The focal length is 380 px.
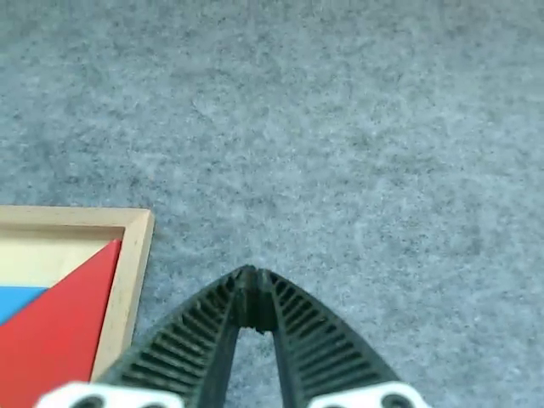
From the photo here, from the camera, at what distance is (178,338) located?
89mm

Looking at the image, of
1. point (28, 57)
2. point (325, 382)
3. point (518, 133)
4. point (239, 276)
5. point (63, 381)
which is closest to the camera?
point (325, 382)

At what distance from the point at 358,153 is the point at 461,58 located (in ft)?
0.30

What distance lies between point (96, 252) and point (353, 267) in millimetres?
112

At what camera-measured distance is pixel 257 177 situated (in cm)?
19.2

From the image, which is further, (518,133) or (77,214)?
(518,133)

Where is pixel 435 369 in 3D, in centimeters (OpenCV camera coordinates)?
(6.1, 6.5, 15.3)

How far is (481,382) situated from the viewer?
0.15 m

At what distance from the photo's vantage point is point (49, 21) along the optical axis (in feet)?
0.80

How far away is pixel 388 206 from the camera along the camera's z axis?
18.3cm

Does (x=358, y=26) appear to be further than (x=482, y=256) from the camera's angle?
Yes

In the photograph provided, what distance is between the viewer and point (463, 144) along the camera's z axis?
0.20 m

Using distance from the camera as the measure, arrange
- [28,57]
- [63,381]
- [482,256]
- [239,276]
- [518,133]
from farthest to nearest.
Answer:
[28,57] → [518,133] → [482,256] → [63,381] → [239,276]

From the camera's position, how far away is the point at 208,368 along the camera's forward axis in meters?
0.08

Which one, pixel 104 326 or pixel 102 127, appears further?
pixel 102 127

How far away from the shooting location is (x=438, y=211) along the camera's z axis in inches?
7.15

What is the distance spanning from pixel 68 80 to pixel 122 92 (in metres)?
0.03

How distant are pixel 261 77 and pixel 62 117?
11.1 cm

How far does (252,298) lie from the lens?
0.11 meters

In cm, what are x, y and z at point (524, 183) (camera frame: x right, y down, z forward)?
(11.8, -1.0, 18.7)

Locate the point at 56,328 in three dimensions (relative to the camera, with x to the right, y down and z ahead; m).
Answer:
(-0.089, 0.049, 0.152)

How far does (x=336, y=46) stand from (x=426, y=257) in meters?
0.14
